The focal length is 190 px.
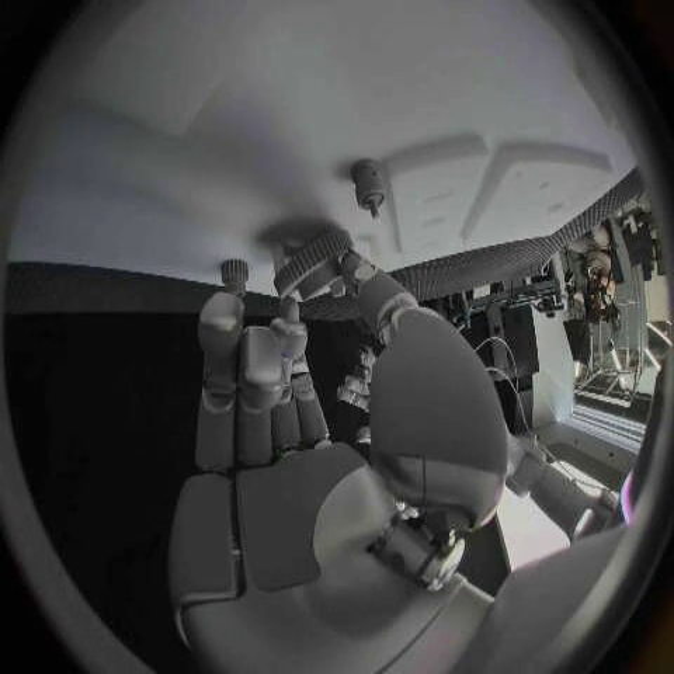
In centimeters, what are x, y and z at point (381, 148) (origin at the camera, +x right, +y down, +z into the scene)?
(2.1, -6.4, 6.3)

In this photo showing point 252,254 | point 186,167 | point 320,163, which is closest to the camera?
point 186,167

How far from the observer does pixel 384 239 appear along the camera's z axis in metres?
0.14

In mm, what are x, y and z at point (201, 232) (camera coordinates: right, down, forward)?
(-74, -47, 85)

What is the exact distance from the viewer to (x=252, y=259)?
132 millimetres

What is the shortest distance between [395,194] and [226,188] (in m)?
0.08

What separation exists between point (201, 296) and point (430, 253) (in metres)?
0.25

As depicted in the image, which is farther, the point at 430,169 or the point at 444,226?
the point at 444,226

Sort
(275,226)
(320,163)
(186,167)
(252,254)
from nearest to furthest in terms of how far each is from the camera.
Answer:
(186,167)
(320,163)
(275,226)
(252,254)

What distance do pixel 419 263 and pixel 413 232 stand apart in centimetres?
9.7

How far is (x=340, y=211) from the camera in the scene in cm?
10.3

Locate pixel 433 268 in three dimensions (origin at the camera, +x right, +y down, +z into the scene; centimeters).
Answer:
(15.0, -8.0, 24.8)

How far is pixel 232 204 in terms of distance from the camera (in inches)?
3.00

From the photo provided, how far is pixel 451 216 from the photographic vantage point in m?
0.11

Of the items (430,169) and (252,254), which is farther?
(252,254)

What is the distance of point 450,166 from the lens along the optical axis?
2.49 inches

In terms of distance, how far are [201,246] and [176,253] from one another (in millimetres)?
19

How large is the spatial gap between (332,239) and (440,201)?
0.227 feet

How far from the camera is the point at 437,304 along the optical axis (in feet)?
3.59

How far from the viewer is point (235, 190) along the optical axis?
6.9cm

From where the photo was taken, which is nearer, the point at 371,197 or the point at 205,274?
the point at 371,197

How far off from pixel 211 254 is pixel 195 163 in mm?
69

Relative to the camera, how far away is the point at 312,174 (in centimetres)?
7.3
